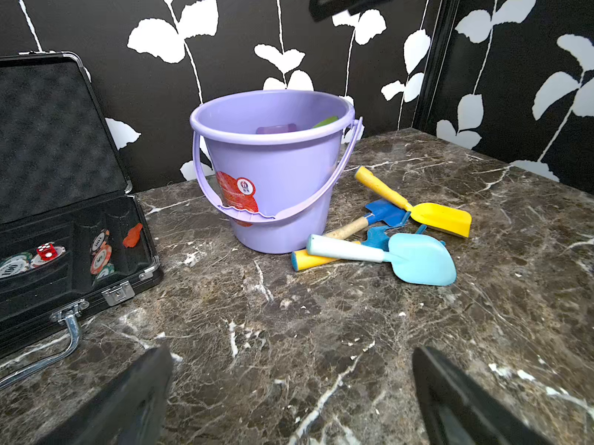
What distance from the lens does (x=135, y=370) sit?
0.261ft

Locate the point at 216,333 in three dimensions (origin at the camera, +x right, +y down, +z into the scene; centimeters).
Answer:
(-9.0, 11.6, 28.0)

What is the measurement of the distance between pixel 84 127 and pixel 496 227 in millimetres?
683

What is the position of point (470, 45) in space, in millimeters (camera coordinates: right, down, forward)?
(460, -439, 660)

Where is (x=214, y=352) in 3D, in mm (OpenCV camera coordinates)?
(-88, 127, 264)

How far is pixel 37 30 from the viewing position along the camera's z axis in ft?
1.187

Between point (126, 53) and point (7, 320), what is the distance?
41.2cm

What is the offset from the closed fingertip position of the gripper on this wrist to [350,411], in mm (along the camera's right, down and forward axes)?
(49, 107, 128)

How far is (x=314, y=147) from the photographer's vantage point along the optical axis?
268 mm

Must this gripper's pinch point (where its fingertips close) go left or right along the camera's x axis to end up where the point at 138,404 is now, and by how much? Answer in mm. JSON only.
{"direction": "left", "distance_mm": 45}

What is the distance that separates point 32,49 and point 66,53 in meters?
0.079

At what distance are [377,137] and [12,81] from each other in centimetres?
75.1

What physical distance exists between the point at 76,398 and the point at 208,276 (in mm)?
162

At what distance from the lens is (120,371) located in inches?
9.80

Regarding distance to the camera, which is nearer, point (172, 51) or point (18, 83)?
point (18, 83)

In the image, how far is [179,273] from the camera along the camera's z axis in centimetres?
34.7

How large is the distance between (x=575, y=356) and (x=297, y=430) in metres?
0.284

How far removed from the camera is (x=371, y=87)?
2.291 feet

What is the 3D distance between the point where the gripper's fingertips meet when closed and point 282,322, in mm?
203

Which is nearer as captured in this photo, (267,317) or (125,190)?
(267,317)

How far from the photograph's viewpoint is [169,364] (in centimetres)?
9.5

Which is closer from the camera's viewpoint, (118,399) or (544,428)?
(118,399)

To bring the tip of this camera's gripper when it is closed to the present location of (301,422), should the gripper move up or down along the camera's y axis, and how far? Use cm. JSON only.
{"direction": "down", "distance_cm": 11.3}

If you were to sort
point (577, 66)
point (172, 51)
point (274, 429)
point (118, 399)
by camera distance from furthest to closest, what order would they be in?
point (577, 66)
point (172, 51)
point (274, 429)
point (118, 399)

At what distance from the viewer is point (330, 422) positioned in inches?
8.61

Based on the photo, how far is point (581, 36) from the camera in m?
0.497

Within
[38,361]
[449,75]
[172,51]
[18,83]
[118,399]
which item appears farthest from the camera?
[449,75]
